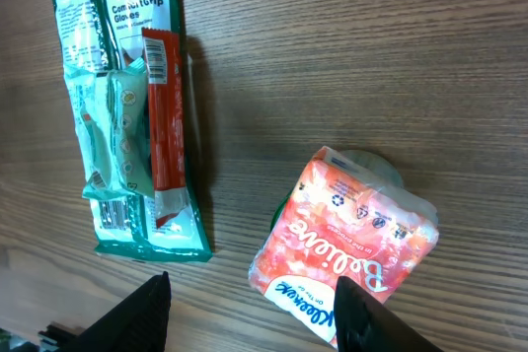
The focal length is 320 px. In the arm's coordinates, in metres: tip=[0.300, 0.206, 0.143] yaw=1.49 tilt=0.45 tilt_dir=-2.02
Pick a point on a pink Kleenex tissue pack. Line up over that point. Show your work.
Pink Kleenex tissue pack: pixel (343, 234)
Going straight down, the gripper lands at: (295, 231)
Error right in the image ≈ 0.020 m
Error up in the image ≈ 0.003 m
Image right, in the arm's axes = (cos(yaw), sin(yaw)) = (cos(1.49), sin(1.49)) = (0.081, 0.997)
Image up, in the arm's axes = (-sin(yaw), cos(yaw)) = (-0.997, 0.081)
Move = error right × image right + error up × image up = 0.020 × (0.081, 0.997) + 0.003 × (-0.997, 0.081) = (-0.001, 0.020) m
Goal = tip + move = (0.300, 0.206) + (-0.001, 0.020) = (0.299, 0.226) m
Length of the move = √((-0.001)² + 0.020²) = 0.02002 m
Lined up already (within 0.02 m)? 0.02002 ≥ 0.02, so no
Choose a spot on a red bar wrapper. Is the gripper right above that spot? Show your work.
Red bar wrapper: pixel (165, 114)
Going straight down, the gripper lands at: (295, 231)
Error right in the image ≈ -0.129 m
Error up in the image ≈ 0.037 m
Image right, in the arm's axes = (cos(yaw), sin(yaw)) = (cos(1.49), sin(1.49)) = (0.081, 0.997)
Image up, in the arm's axes = (-sin(yaw), cos(yaw)) = (-0.997, 0.081)
Move = error right × image right + error up × image up = -0.129 × (0.081, 0.997) + 0.037 × (-0.997, 0.081) = (-0.047, -0.126) m
Goal = tip + move = (0.300, 0.206) + (-0.047, -0.126) = (0.253, 0.080) m
Length of the move = √((-0.047)² + (-0.126)²) = 0.134 m
Lined up (within 0.02 m)? 0.134 ≥ 0.02, so no
